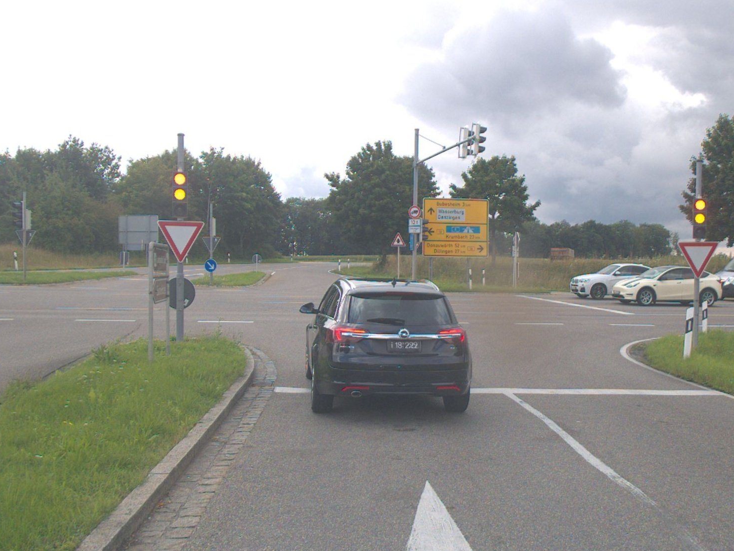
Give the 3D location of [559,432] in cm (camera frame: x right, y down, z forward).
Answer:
(193, 150, 794)

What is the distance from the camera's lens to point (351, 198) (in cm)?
6986

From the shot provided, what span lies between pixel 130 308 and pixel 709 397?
18979mm

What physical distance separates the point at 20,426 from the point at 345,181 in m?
63.3

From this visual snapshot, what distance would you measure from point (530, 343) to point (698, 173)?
39.3m

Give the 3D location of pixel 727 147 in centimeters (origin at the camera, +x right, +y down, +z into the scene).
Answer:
(2310, -781, 5024)

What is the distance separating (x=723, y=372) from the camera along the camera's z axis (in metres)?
12.0

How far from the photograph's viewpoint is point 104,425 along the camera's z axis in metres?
7.03

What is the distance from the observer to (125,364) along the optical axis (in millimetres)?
11163

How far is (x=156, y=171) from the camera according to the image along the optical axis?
7633cm

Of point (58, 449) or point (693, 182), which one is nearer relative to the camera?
point (58, 449)

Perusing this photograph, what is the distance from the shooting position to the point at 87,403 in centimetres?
787

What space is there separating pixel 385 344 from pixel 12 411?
3.61m

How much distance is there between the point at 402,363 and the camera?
8.19m

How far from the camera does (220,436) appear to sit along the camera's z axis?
767 cm

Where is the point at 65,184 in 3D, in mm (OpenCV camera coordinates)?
(-27854, -8004, 76141)

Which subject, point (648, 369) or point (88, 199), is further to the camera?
point (88, 199)

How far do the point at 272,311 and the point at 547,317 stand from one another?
863cm

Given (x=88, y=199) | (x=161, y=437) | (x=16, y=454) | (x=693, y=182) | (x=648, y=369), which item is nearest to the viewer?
(x=16, y=454)

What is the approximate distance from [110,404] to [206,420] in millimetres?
958

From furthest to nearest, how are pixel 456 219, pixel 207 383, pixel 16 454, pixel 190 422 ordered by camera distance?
pixel 456 219 → pixel 207 383 → pixel 190 422 → pixel 16 454

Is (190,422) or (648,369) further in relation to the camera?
(648,369)

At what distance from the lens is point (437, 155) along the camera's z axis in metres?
35.9
